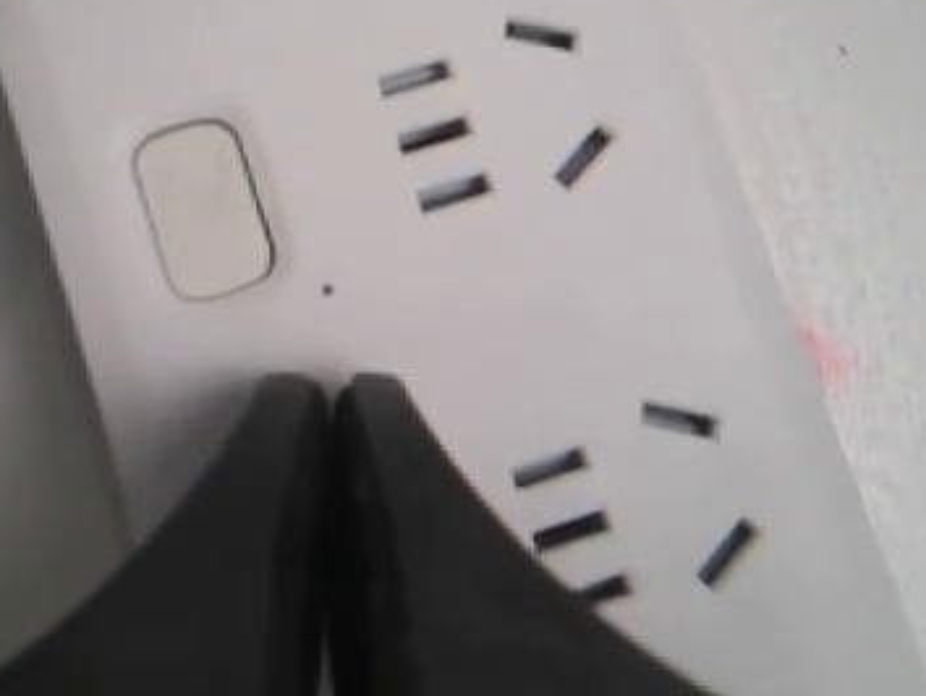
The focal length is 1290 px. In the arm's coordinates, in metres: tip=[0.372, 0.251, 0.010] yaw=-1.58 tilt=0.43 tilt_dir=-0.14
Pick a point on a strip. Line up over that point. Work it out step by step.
Strip: pixel (524, 289)
Going straight down, the gripper lands at: (305, 495)
Error right in the picture ~ 0.018 m
Error up in the picture ~ 0.023 m
Picture right, in the arm's axes = (cos(yaw), sin(yaw)) = (cos(-1.58), sin(-1.58)) = (-0.009, -1.000)
Picture up, in the arm's axes = (-sin(yaw), cos(yaw)) = (1.000, -0.009)
Move = error right * picture right + error up * picture up = 0.018 * (-0.009, -1.000) + 0.023 * (1.000, -0.009) = (0.023, -0.018) m
New position = tip + move = (0.372, 0.251) + (0.023, -0.018) = (0.395, 0.233) m
Length of the move = sqrt(0.023**2 + (-0.018)**2) = 0.029 m
Lined up already (within 0.02 m)? 0.029 >= 0.02, so no
